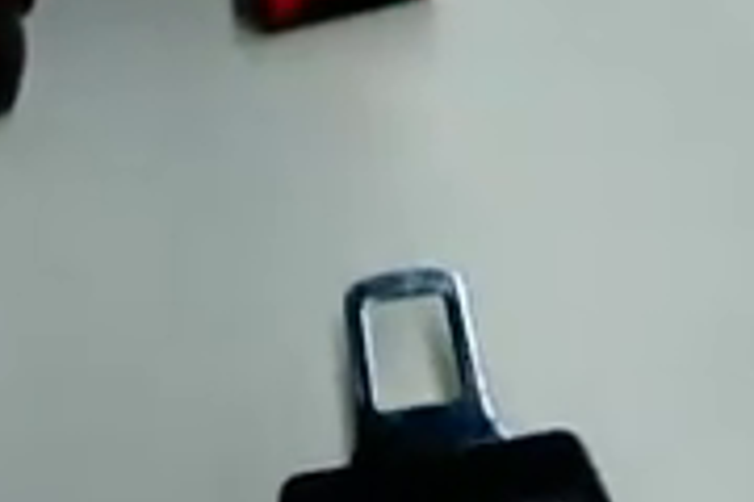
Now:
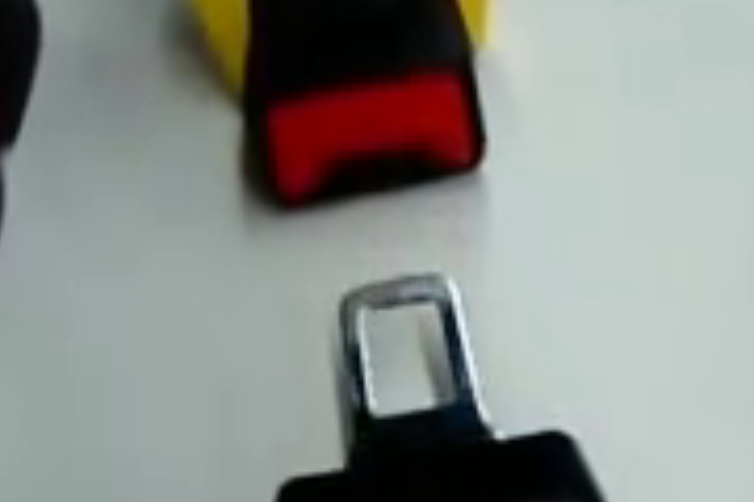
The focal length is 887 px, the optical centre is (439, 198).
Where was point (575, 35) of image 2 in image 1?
out of view
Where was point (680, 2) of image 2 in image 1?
out of view
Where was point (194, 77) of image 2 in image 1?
out of view
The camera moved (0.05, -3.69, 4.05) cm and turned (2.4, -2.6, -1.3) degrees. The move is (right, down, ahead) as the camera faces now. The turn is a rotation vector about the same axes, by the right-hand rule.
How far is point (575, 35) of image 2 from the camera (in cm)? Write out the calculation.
Match in image 1: out of view, so can't triangulate
Depth by eye ≈ 23.5 cm
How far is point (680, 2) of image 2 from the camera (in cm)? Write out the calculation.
Match in image 1: out of view, so can't triangulate
Depth by eye ≈ 24.2 cm
